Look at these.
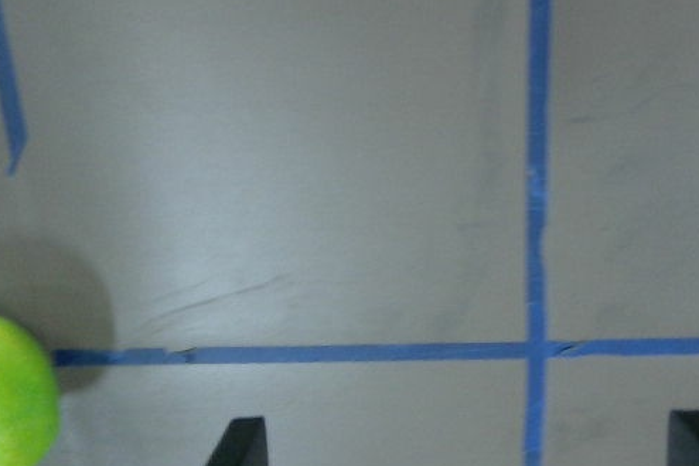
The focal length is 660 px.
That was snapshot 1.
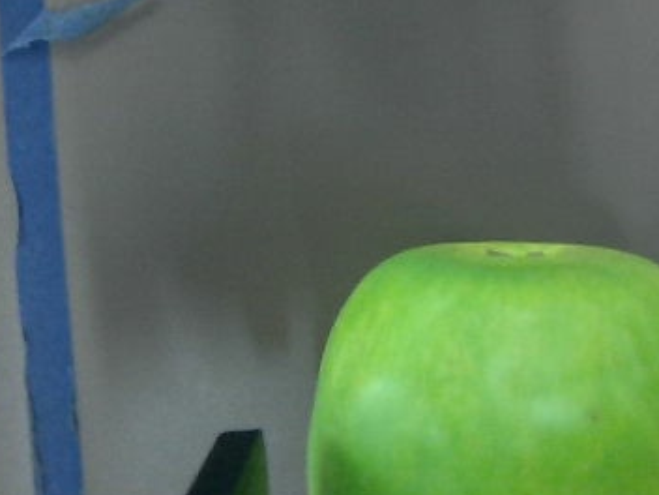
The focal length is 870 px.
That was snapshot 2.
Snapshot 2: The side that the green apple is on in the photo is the right.
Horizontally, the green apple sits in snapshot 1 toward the left.
